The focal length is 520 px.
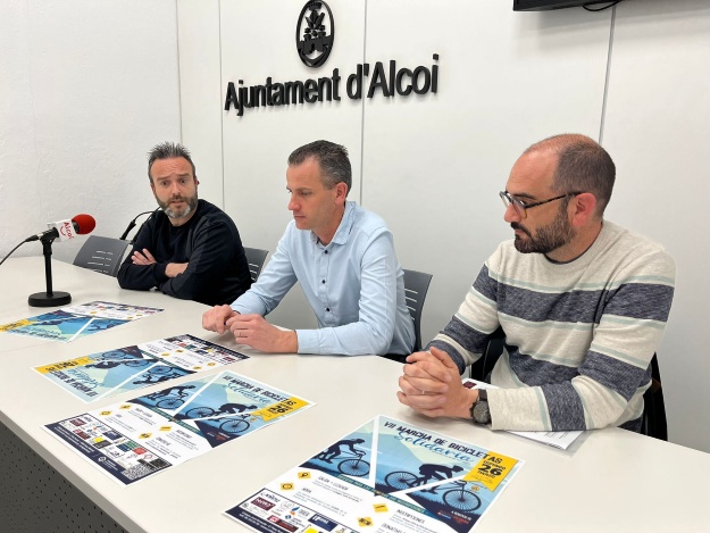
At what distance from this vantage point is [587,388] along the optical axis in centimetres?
118

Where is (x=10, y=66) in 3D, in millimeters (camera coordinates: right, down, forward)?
(-2254, -1309, 3385)

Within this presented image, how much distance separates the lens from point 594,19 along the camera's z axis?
87.6 inches

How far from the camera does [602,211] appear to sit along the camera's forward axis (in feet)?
4.42

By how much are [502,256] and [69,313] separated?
1.69 meters

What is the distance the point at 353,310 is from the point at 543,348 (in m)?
0.85

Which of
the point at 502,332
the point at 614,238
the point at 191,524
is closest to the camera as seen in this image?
the point at 191,524

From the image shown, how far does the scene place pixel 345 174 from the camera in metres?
2.02

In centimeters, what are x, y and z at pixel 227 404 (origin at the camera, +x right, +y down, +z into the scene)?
(-32, 34, 128)

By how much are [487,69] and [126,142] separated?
9.31ft

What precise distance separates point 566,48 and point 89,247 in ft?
9.74

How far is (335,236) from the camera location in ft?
6.61

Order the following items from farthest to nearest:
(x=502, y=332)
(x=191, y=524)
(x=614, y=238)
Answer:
(x=502, y=332)
(x=614, y=238)
(x=191, y=524)

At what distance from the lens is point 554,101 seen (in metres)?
2.37

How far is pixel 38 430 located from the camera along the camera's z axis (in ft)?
3.76

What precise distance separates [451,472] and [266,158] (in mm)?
3090

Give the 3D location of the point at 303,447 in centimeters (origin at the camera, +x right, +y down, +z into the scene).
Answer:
(-11, 38, 108)

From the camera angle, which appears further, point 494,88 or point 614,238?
point 494,88

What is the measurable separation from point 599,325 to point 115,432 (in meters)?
1.16

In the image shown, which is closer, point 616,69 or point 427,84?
point 616,69

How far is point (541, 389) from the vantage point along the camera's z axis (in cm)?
119

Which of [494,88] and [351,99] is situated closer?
[494,88]

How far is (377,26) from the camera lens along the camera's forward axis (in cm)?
297
